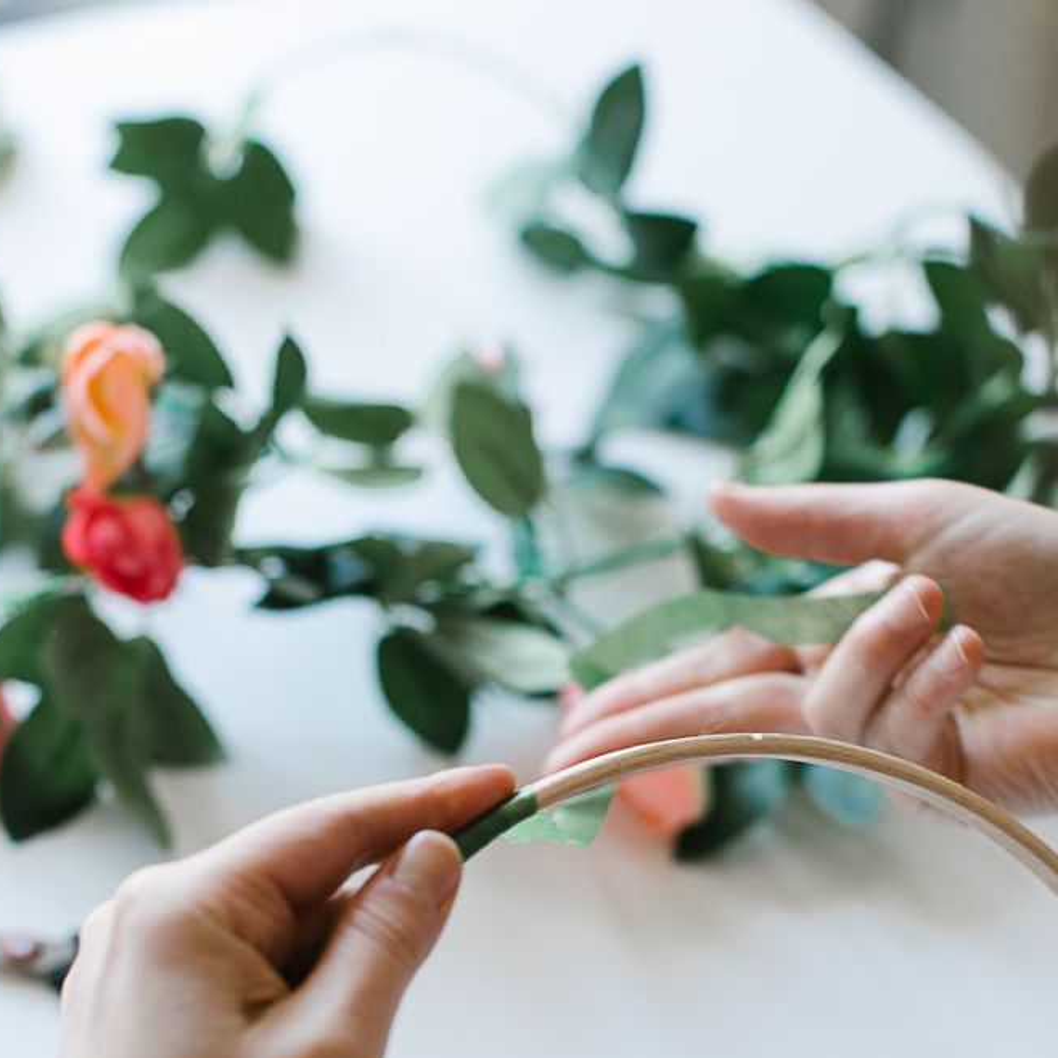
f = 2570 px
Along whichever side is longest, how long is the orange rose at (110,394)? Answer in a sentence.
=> The overall length of the orange rose at (110,394) works out to 4.8cm.
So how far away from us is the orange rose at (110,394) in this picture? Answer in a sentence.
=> Seen from the camera, the orange rose at (110,394) lies at a depth of 74.8cm.
